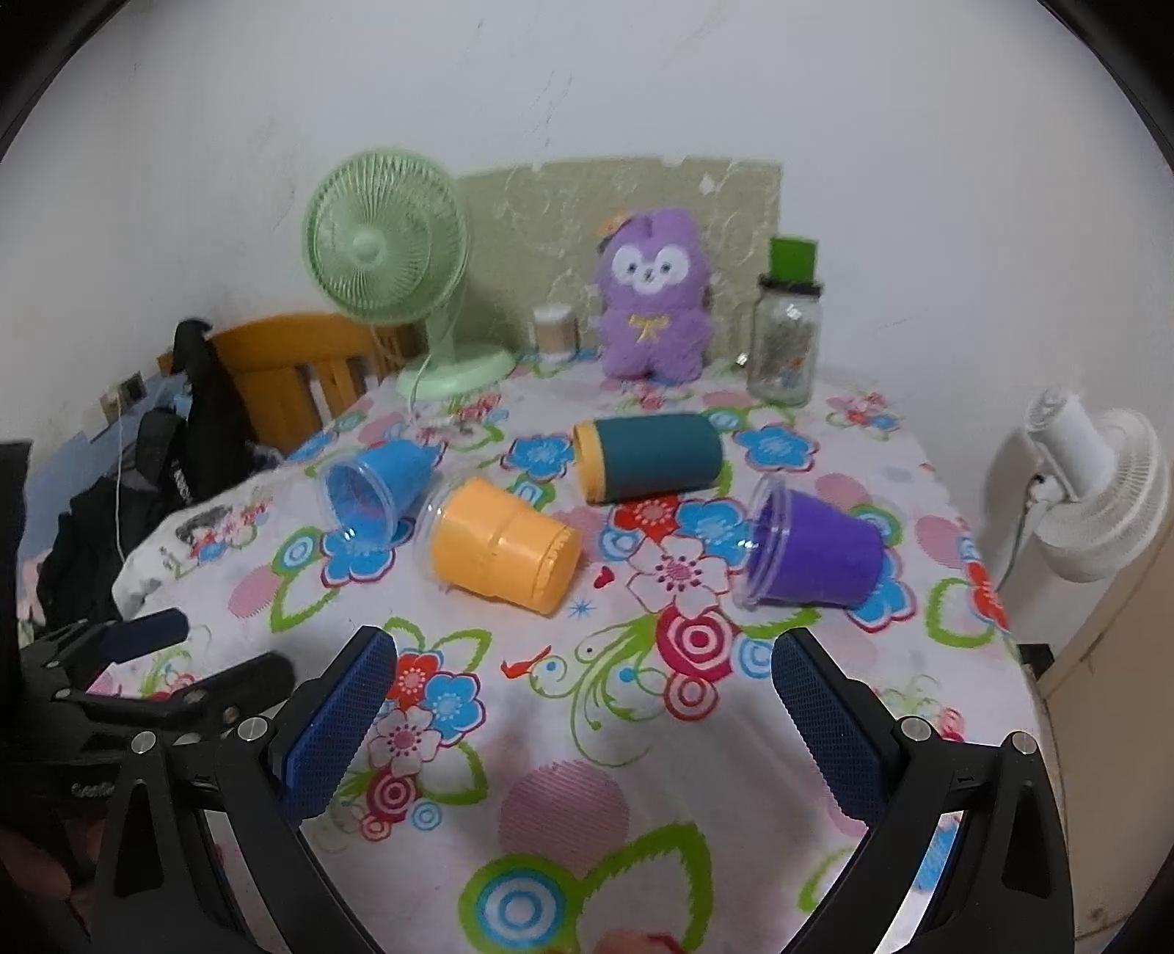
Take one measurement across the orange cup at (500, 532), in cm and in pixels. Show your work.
Physical span: about 6.0 cm
Edge pixels: (478, 593), (515, 496)
Span in pixels = sqrt((515 - 478)^2 + (593 - 496)^2) = 104 px
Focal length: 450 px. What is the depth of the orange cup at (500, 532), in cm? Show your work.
Distance from the camera = focal length * physical span / span in pixels = 450 * 6.0 / 104 = 26.0 cm
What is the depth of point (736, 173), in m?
0.431
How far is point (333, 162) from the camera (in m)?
0.503
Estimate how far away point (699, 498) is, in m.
0.341
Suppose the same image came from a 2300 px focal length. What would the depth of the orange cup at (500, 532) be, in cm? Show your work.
Distance from the camera = focal length * physical span / span in pixels = 2300 * 6.0 / 104 = 132.7 cm
